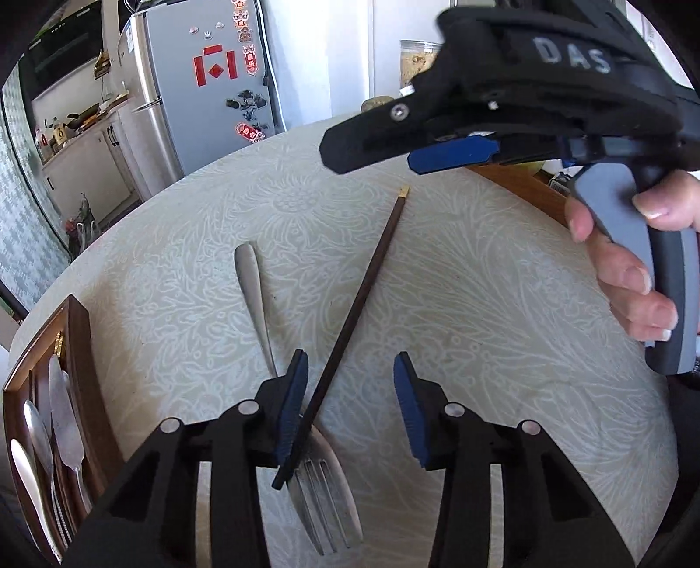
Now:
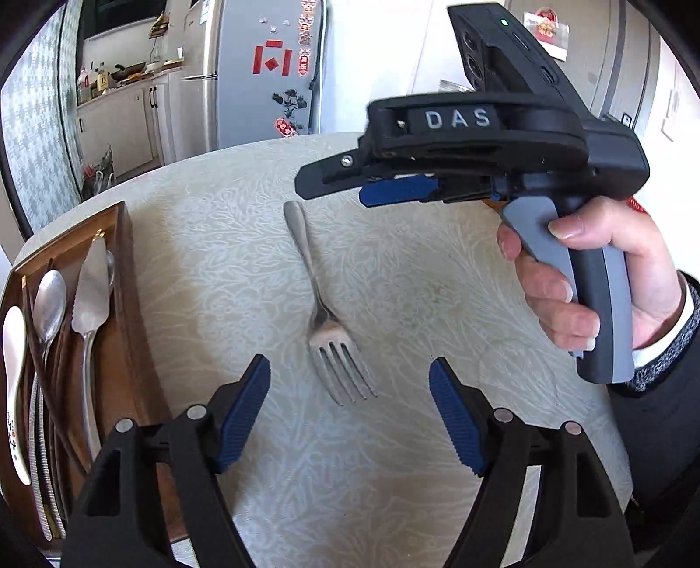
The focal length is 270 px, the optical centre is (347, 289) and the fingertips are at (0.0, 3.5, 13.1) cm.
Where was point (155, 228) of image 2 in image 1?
[107, 317]
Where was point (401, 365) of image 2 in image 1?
[407, 468]
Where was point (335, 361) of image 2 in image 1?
[315, 491]
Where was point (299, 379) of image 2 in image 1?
[283, 509]
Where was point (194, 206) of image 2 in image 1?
[141, 278]
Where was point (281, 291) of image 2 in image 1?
[244, 391]
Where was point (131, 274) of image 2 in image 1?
[94, 385]
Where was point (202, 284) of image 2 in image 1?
[159, 393]
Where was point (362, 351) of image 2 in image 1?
[352, 464]
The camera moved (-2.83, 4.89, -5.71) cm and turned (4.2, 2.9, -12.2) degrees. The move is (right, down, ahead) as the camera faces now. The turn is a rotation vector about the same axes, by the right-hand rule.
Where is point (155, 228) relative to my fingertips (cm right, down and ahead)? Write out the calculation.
In image 1: (107, 317)
Lens distortion: too large to triangulate
Estimated depth: about 20.7 cm
Right of the camera: about -18.6 cm
Down from the camera: about -5.8 cm
Offset = (right, down, depth) - fingertips = (-18.6, -5.8, 20.7) - (0.0, 3.5, 13.1) = (-18.6, -9.3, 7.6) cm
If I closed now, would that point be between the fingertips? no
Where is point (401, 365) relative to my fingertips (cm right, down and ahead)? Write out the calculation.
In image 1: (407, 468)
Lens distortion: too large to triangulate
Estimated depth: about 15.4 cm
Right of the camera: about 3.2 cm
Down from the camera: about 4.5 cm
Offset = (right, down, depth) - fingertips = (3.2, 4.5, 15.4) - (0.0, 3.5, 13.1) = (3.2, 1.0, 2.3) cm
If I closed now, would that point be between the fingertips? no
